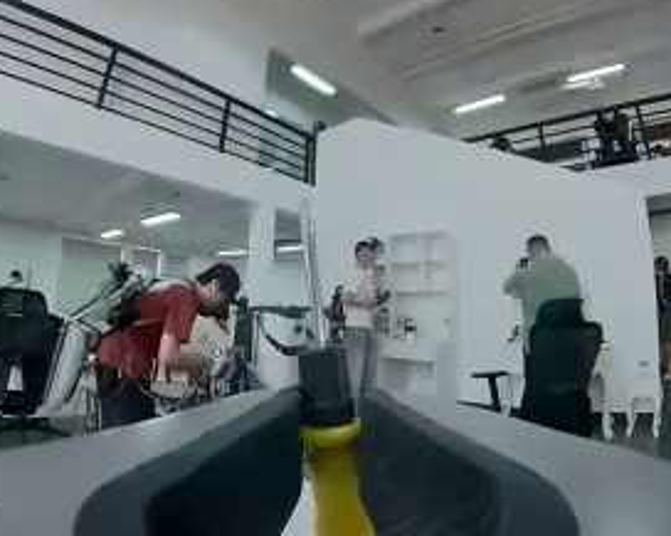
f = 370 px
Prompt: Quick one: point (x=576, y=30) nearer the lens than point (x=608, y=344)?
Response: No

Prompt: Quick one: point (x=213, y=166) nearer the lens than point (x=635, y=206)?
Response: No

Prompt: Quick one: point (x=279, y=132) nearer the lens than point (x=181, y=132)?
Response: No

Prompt: quick q: point (x=657, y=213) under 1.8 meters from the cam?
Response: No

Prompt: Calculate the distance from point (x=213, y=166) to point (x=608, y=344).
Response: I'd say 4.17 meters.

